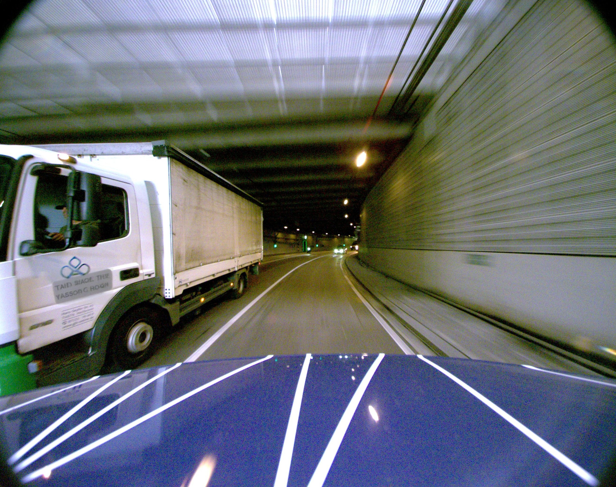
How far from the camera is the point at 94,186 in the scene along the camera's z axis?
2.38m

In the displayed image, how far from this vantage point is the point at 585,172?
97.5 inches

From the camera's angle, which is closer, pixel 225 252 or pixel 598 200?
pixel 598 200

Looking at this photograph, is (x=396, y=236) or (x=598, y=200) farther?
(x=396, y=236)

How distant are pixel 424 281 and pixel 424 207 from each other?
7.00 feet

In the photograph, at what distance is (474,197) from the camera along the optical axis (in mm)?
4198

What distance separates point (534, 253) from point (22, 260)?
5696 millimetres

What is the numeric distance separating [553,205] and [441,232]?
2579 millimetres

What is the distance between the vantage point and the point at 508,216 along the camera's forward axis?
11.5 ft

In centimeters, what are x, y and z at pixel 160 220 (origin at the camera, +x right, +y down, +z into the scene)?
(-221, -38, 321)

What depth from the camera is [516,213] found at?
334 centimetres

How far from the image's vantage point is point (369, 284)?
8.74 m

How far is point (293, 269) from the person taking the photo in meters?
14.6

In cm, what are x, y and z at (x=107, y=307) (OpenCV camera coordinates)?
(-222, 68, 239)

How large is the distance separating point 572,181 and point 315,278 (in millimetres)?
9038

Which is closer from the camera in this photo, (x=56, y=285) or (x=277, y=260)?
(x=56, y=285)

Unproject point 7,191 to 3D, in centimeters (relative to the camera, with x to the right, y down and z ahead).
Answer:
(-251, -46, 180)

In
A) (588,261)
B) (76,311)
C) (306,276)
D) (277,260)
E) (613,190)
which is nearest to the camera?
(76,311)

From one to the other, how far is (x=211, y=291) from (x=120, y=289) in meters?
2.49

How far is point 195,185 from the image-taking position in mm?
3841

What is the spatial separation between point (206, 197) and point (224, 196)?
846mm

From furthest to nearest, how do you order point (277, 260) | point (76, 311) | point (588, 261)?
point (277, 260) > point (588, 261) > point (76, 311)

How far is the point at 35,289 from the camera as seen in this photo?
71.5 inches
